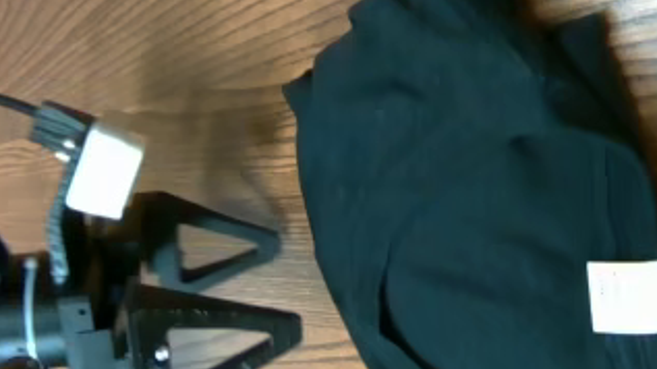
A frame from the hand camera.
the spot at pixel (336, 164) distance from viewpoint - 32.1 cm.
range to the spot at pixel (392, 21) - 27.3 cm.
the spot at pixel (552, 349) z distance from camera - 27.4 cm.
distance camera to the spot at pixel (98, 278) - 31.6 cm.
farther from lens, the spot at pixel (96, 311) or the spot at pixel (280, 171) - The spot at pixel (280, 171).
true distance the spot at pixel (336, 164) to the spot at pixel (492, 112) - 8.8 cm.
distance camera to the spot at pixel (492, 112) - 25.8 cm.
